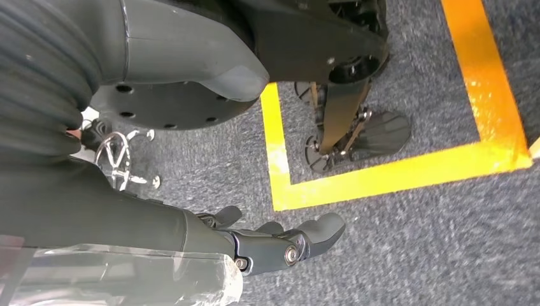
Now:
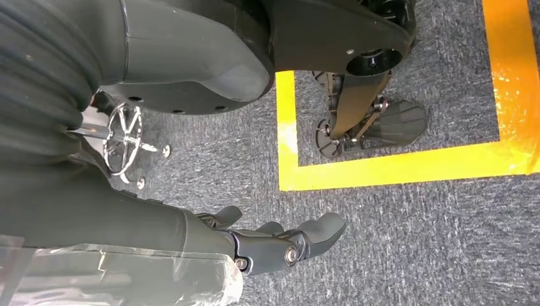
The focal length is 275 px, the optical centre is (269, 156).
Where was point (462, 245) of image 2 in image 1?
[461, 247]
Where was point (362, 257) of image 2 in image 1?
[363, 270]
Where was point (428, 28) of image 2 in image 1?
[400, 43]
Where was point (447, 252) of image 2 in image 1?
[447, 255]
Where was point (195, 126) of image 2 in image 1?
[184, 154]
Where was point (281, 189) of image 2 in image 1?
[275, 209]
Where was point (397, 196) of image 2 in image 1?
[391, 205]
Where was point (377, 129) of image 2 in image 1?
[364, 141]
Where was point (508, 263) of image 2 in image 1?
[507, 260]
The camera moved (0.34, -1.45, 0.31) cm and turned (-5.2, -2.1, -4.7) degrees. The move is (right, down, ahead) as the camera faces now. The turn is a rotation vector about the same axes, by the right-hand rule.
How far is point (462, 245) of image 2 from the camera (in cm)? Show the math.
Match in image 1: (461, 247)
Lens distortion: small
With the camera's turn undone = (461, 247) rotated by (5.2, 2.1, 4.7) degrees = (463, 238)
Parallax in y = 238 − 245 = -7 px, too small to triangulate
Depth by eye ≈ 61.4 cm
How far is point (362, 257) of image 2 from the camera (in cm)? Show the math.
Match in image 1: (363, 270)
Lens distortion: small
With the camera's turn undone = (363, 270) rotated by (5.2, 2.1, 4.7) degrees = (362, 250)
Parallax in y = 250 − 257 = -7 px, too small to triangulate
Depth by eye ≈ 74.5 cm
